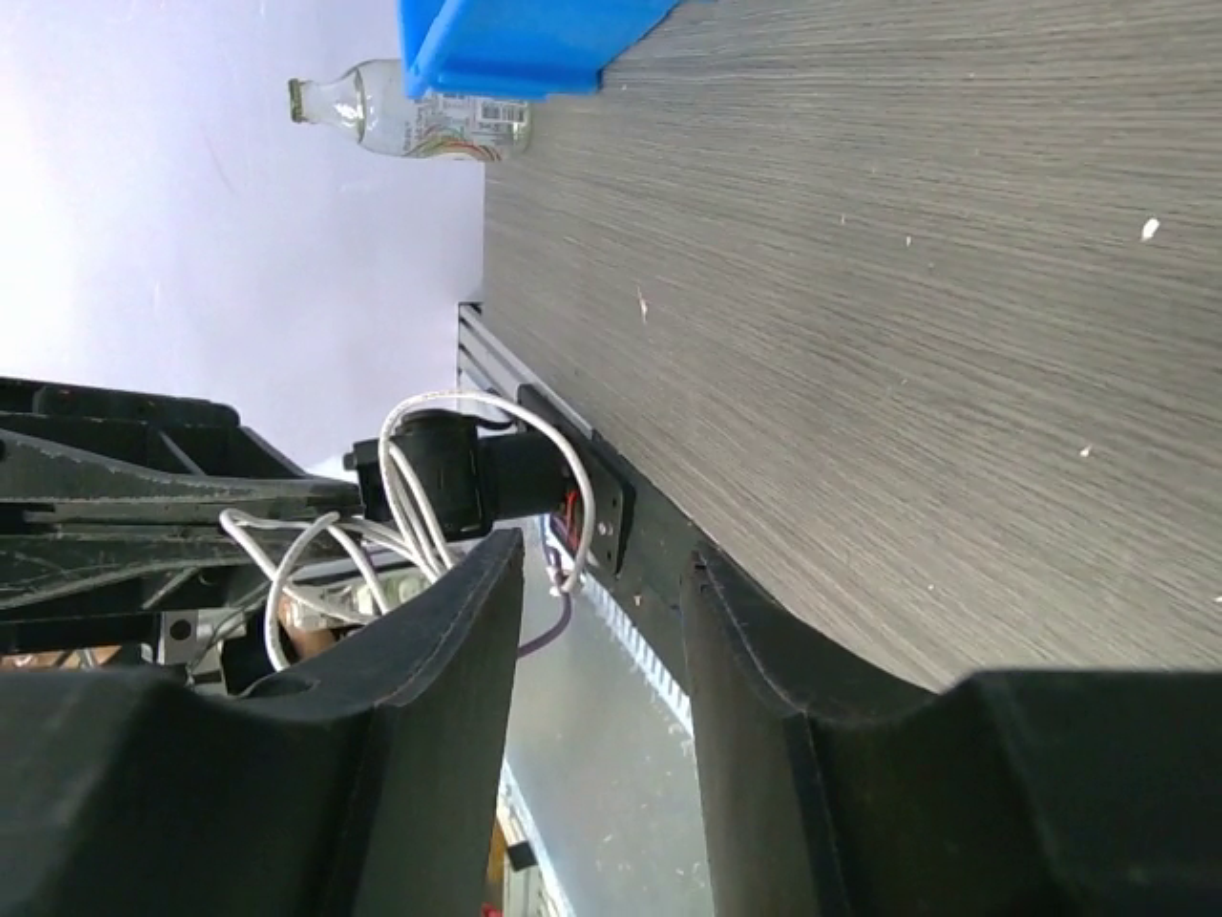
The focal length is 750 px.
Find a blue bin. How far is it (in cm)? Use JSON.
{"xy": [506, 48], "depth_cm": 39.3}
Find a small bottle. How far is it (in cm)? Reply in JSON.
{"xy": [447, 125], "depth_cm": 53.0}
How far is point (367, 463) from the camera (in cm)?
47.2
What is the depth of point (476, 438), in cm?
50.3
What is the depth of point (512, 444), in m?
0.526
